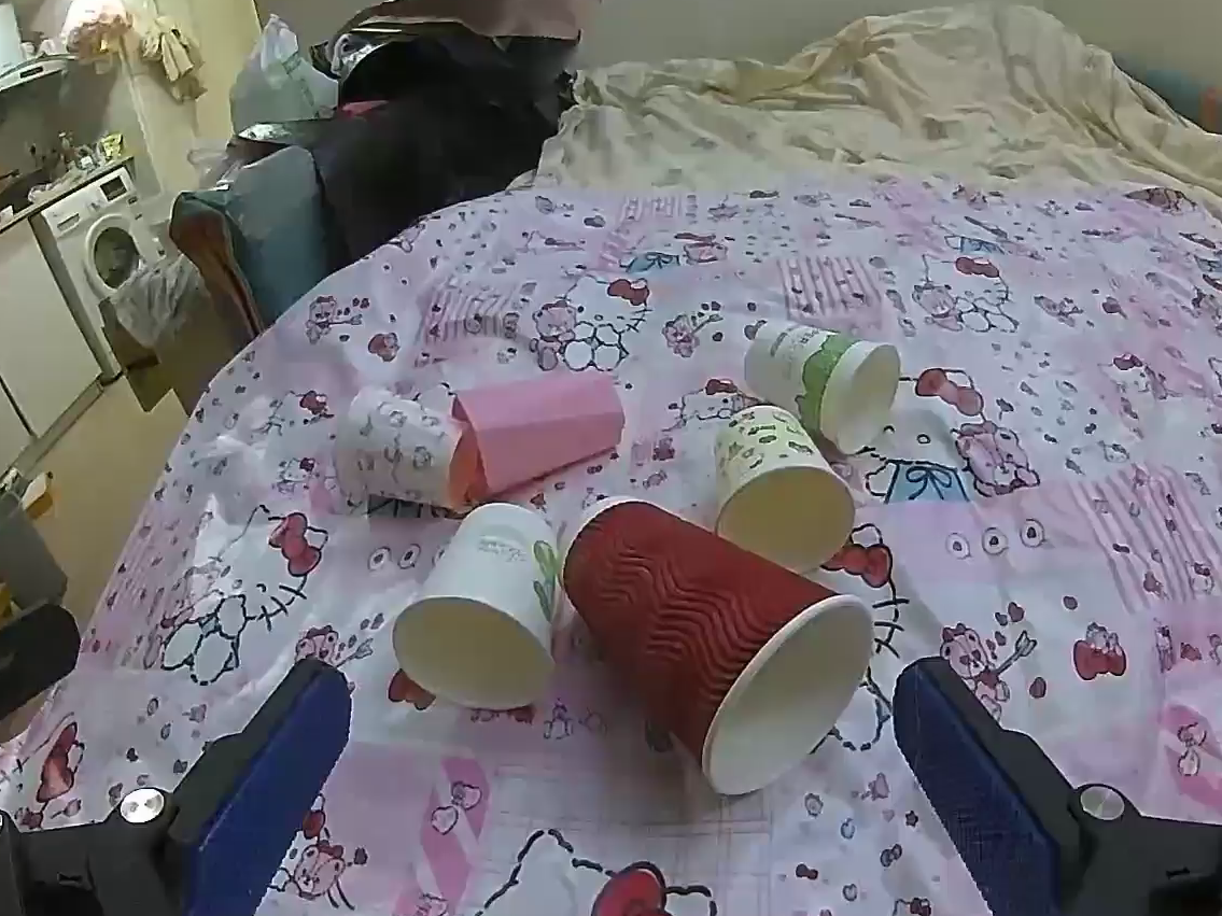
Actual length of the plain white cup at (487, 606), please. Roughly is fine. approximately 10 cm
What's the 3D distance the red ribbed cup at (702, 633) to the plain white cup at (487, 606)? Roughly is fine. approximately 9 cm
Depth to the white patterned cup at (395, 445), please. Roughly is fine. approximately 37 cm
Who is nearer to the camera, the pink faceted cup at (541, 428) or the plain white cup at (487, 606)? the plain white cup
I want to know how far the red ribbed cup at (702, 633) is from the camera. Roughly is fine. approximately 22 cm
